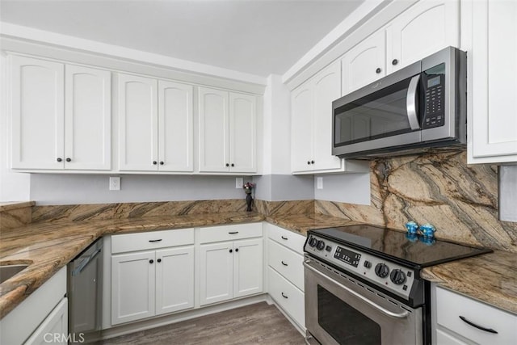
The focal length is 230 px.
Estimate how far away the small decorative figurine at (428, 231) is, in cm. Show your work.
Edges: (419, 230), (435, 230)
Actual size ≈ 10.7 cm
Apparent size = 435 − 419 = 16 px
Distance = focal length × actual size ÷ apparent size = 230 × 10.7 ÷ 16 = 153.8 cm
